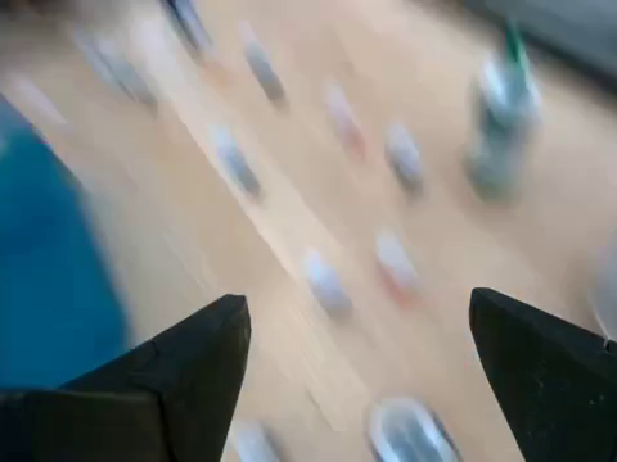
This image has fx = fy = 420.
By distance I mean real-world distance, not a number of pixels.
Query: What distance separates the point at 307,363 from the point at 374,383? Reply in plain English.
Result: Estimated: 4.5 centimetres.
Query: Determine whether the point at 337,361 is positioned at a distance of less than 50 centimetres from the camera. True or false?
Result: true
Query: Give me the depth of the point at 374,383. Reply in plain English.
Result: Maybe 26.1 centimetres.
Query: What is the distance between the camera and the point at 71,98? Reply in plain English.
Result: The point at 71,98 sits about 47.4 centimetres away.
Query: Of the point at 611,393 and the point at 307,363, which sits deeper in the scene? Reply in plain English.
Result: The more distant is the point at 307,363.
